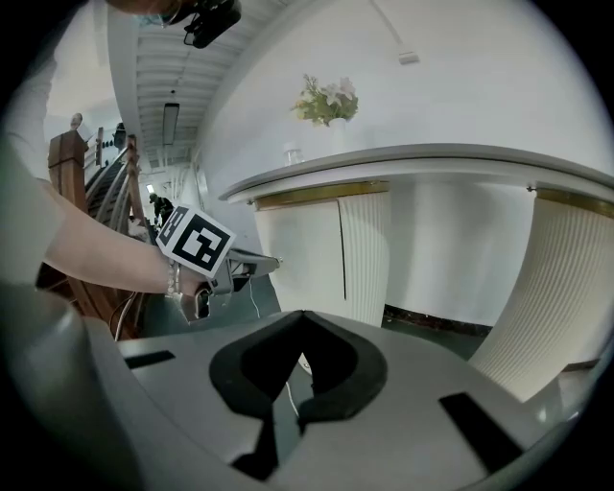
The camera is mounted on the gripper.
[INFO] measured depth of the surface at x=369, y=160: 13.3 cm
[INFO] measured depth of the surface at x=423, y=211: 49.3 cm
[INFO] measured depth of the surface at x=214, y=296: 18.9 cm
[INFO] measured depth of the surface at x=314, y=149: 75.1 cm
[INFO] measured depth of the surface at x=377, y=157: 12.5 cm
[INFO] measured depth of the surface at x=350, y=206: 24.9 cm
